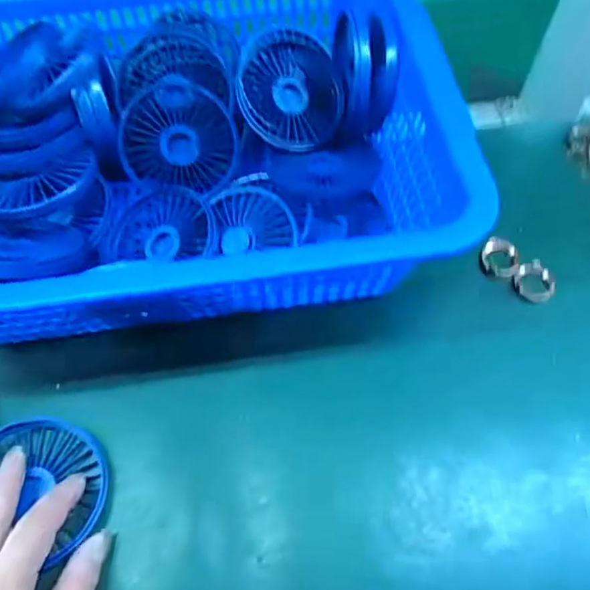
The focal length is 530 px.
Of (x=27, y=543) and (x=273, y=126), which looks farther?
(x=273, y=126)

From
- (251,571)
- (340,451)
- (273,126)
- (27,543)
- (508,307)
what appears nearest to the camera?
(27,543)

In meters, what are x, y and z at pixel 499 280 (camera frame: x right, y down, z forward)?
(0.150, -0.011, 0.392)

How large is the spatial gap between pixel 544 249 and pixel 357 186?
15.0cm

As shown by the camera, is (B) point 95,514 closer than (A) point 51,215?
Yes

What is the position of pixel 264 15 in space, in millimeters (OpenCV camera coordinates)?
(-25, -230, 438)

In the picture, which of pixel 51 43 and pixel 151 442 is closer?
pixel 151 442

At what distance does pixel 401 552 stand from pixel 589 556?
10.8cm

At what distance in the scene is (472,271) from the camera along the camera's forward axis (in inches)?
15.61

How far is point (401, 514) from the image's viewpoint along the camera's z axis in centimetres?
32.2

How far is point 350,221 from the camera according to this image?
409mm

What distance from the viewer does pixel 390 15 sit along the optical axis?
0.39m

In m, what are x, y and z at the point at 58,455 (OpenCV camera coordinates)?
(-0.153, 0.104, 0.343)

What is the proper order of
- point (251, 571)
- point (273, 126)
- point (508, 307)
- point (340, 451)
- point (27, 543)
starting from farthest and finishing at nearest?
point (273, 126) → point (508, 307) → point (340, 451) → point (251, 571) → point (27, 543)

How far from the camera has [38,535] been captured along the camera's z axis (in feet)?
0.93

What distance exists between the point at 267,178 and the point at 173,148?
75 mm

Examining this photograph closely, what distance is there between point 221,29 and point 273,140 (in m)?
0.11

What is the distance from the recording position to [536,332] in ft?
1.23

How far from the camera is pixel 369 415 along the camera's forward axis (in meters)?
0.35

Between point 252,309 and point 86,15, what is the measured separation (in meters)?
0.28

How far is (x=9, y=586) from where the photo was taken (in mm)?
257

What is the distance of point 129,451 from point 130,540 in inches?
2.14

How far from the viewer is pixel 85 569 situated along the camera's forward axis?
294 millimetres
